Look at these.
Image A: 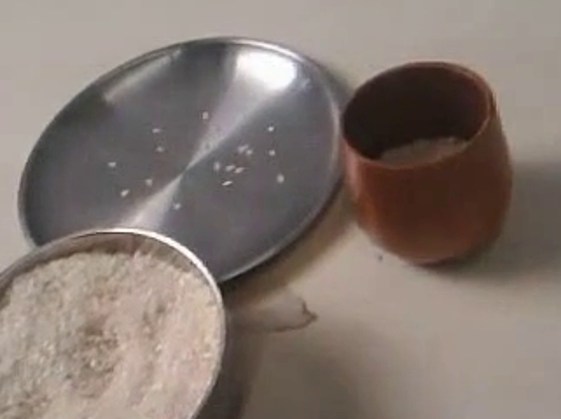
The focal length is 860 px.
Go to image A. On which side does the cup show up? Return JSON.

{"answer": "right"}

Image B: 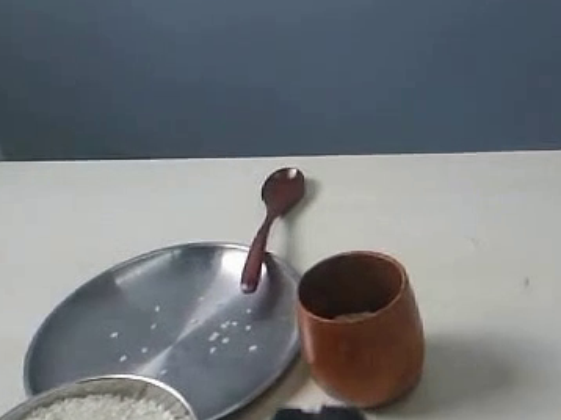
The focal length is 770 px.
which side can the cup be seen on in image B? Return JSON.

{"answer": "right"}

